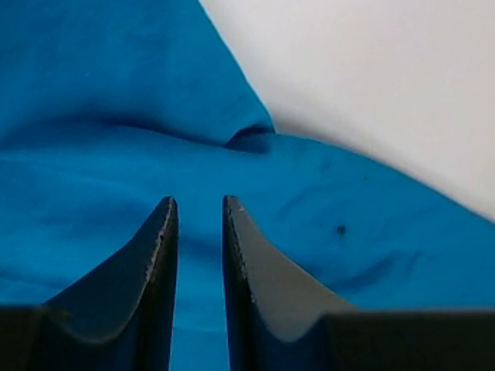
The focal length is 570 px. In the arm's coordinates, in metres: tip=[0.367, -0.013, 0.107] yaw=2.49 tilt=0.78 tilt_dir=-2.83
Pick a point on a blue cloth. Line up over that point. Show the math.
Blue cloth: pixel (49, 88)
Where the gripper would land: (94, 137)
Gap right in the image ≈ -0.015 m
Gap up in the image ≈ 0.019 m
Image right, in the arm's axes = (cos(yaw), sin(yaw)) = (cos(2.49), sin(2.49)) = (-0.795, 0.606)
Image up, in the arm's axes = (-sin(yaw), cos(yaw)) = (-0.606, -0.795)
Move = gap right · image right + gap up · image up = -0.015 · (-0.795, 0.606) + 0.019 · (-0.606, -0.795) = (0.000, -0.024) m
Goal = tip + move = (0.367, -0.013) + (0.000, -0.024) = (0.367, -0.037) m
Length of the move = √(0.000² + (-0.024)²) = 0.024 m
Lined up before moving (within 0.02 m)? 0.024 ≥ 0.02, so no
